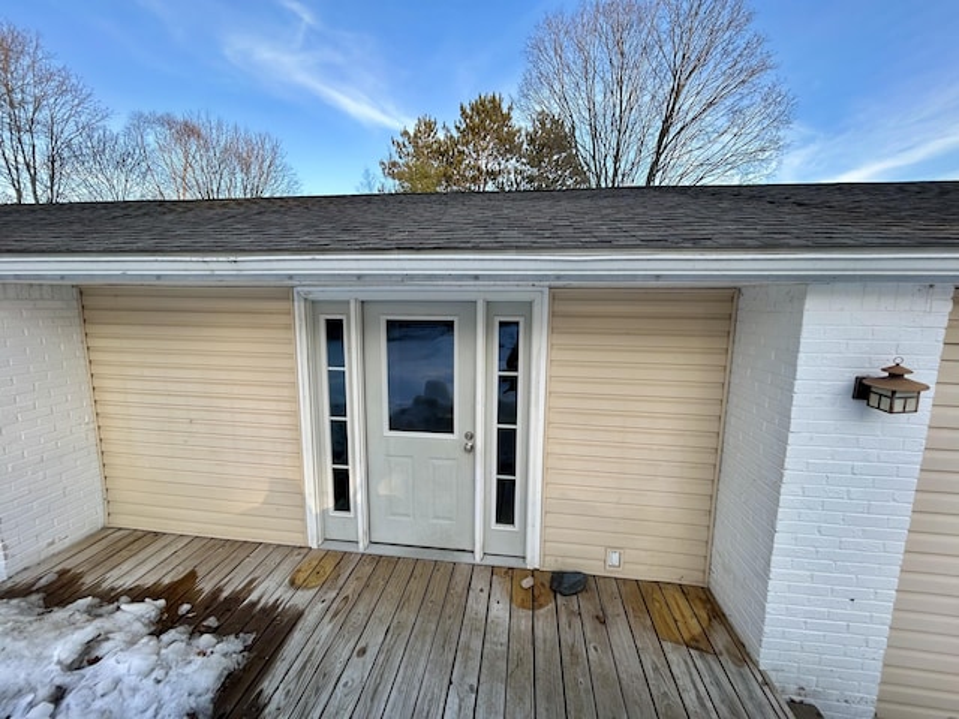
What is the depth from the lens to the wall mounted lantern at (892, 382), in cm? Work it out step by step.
Opposite edges: (853, 386), (930, 386)
Actual span across the line of sight ≈ 31.7 cm
Span in the image = 930 − 853 = 77 px
Focal length ≈ 400 px
Distance from the camera = focal length × actual span ÷ span in the image = 400 × 31.7 ÷ 77 = 164.7 cm
